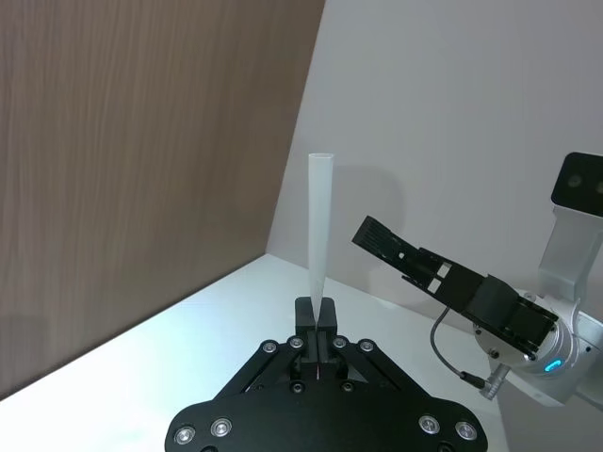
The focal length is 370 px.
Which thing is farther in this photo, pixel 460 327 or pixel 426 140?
pixel 460 327

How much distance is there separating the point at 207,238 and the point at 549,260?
469 millimetres

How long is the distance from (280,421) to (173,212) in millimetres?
429

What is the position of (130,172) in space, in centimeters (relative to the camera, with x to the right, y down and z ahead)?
(-18.7, -6.0, 40.5)

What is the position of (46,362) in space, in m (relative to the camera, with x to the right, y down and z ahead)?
(-0.274, 0.145, 0.396)

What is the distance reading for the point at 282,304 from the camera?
67.8 cm

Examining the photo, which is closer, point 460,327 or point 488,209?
point 488,209

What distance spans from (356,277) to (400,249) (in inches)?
22.84

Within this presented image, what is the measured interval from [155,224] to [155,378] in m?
0.186

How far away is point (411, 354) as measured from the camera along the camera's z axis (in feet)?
2.081

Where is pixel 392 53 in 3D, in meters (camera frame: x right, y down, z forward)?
(0.165, -0.314, 0.664)

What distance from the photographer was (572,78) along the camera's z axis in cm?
58.3

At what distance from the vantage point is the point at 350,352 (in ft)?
0.487

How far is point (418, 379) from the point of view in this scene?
57.3 centimetres

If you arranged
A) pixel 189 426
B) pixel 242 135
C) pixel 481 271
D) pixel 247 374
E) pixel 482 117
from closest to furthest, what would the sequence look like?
pixel 189 426 < pixel 247 374 < pixel 242 135 < pixel 482 117 < pixel 481 271

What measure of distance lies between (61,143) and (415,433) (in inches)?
13.82

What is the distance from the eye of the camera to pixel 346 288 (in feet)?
2.661

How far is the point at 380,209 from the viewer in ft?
2.449

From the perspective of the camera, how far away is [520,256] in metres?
0.681

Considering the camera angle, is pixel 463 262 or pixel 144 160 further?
pixel 463 262

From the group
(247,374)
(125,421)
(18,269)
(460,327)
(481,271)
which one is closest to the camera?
(247,374)

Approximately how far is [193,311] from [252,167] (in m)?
0.261

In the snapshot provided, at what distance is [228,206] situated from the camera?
62.7 centimetres
